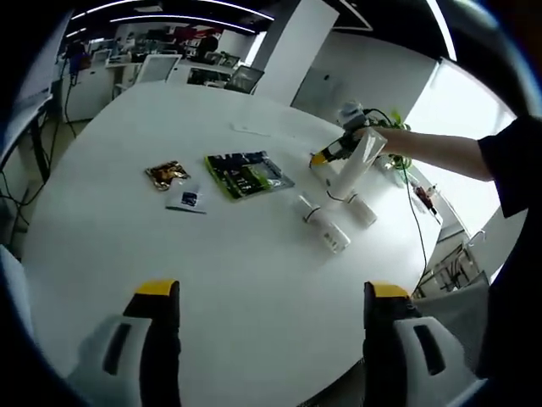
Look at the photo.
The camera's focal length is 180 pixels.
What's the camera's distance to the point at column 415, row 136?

29.5 cm

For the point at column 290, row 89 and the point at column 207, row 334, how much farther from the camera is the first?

245.8 cm

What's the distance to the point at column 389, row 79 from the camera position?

182.0 cm

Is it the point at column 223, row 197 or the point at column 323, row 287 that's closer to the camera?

the point at column 323, row 287

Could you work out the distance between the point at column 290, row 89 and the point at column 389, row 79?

167.6 cm

